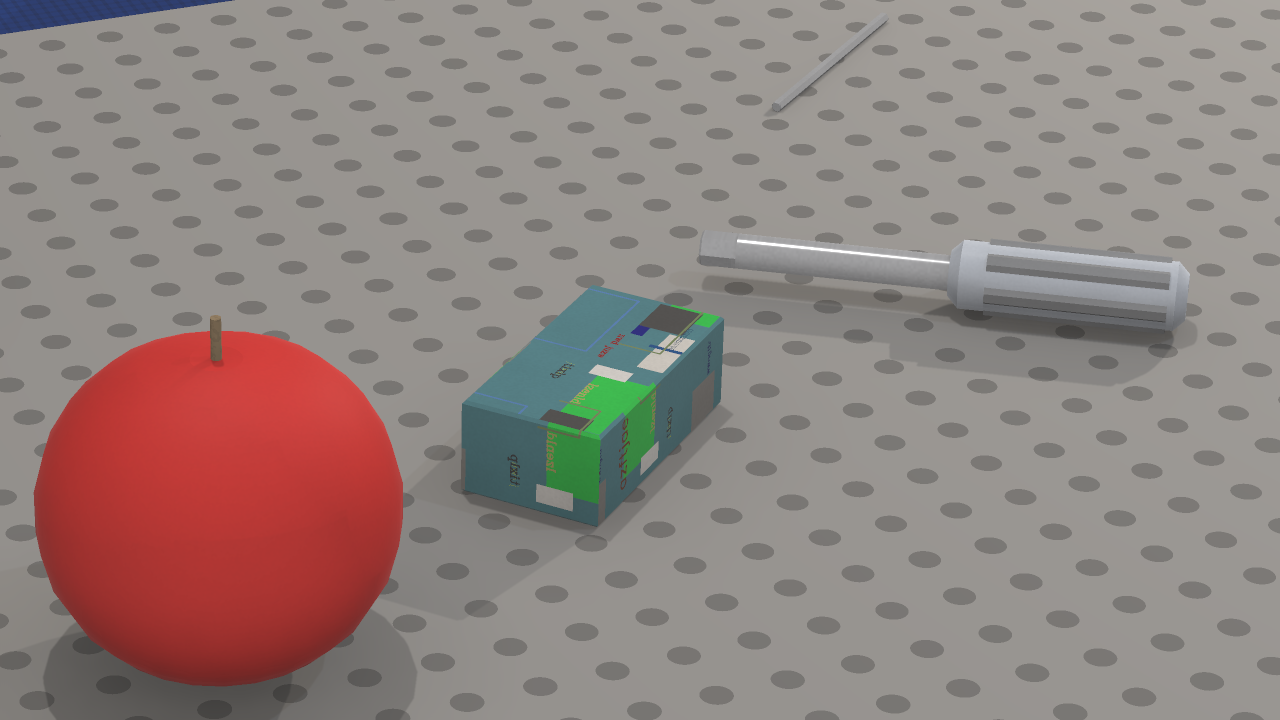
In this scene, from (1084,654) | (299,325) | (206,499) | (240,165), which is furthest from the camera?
(240,165)

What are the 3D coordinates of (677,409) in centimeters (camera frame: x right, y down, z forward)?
(0.9, 1.2, 105.2)

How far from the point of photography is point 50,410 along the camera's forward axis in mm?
1066

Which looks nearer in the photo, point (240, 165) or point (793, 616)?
point (793, 616)

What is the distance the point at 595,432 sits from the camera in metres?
1.01

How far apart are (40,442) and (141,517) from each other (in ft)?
0.48

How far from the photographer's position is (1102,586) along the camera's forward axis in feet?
3.30

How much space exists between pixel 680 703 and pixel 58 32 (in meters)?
0.40

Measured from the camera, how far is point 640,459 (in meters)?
1.04

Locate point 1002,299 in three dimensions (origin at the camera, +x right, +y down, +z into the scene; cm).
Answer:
(9.6, -1.6, 111.5)

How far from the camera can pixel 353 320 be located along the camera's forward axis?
1.11 meters

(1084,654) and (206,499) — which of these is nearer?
(206,499)

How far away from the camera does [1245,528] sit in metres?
1.03

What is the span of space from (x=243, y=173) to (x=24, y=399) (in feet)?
0.46

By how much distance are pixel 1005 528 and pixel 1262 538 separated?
6.3 centimetres

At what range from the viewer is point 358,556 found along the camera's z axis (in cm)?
92.9

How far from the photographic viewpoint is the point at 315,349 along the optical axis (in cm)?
109.9
